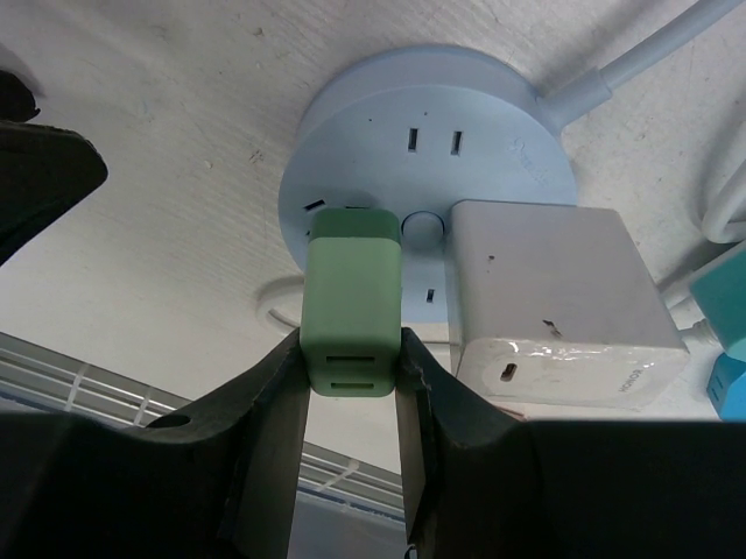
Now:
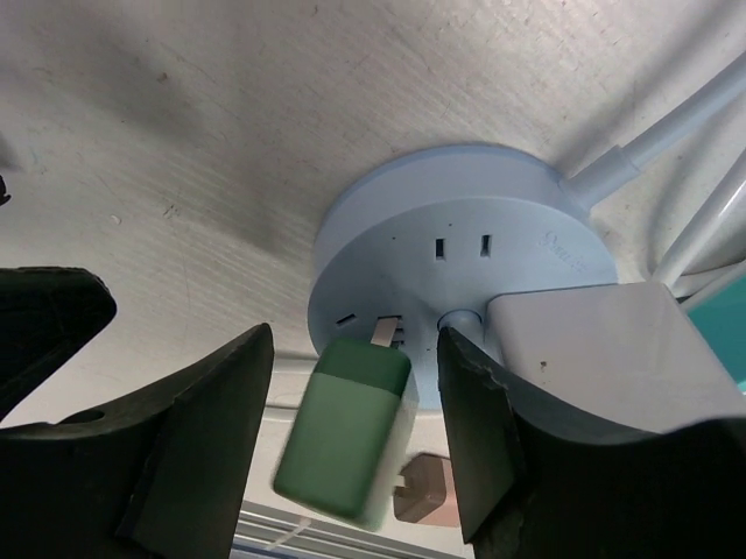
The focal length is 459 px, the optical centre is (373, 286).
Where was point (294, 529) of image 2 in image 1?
[343, 472]
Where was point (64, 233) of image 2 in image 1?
[163, 177]
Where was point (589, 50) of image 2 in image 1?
out of view
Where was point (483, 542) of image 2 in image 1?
on the gripper
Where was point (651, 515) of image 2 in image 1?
on the gripper
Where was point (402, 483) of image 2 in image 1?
hidden
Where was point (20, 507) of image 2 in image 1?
on the gripper
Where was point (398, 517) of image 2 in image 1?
hidden
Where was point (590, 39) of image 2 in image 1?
out of view
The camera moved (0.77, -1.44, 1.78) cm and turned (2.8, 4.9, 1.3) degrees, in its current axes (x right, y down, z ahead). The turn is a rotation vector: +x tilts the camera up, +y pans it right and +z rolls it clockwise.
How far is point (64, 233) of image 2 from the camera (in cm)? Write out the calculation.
Same point in image 1: (163, 177)
Lens distortion: small
Without the rotation = (163, 177) rotated by (-2.8, -4.9, -1.3) degrees = (114, 202)
Parallax in x = 114 - 64 = 50 px
Pixels from centre = 114 - 373 = -259 px
Depth = (focal length × move right - pixels from centre × move ahead) / parallax = (459 × 0.77 - (-259) × 1.78) / 50 = (353.43 - (-461.02)) / 50 = 814.45 / 50 = 16.3 cm
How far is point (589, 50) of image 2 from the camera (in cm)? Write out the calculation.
Same point in image 1: out of view, so can't triangulate
Depth by eye ≈ 11.9 cm
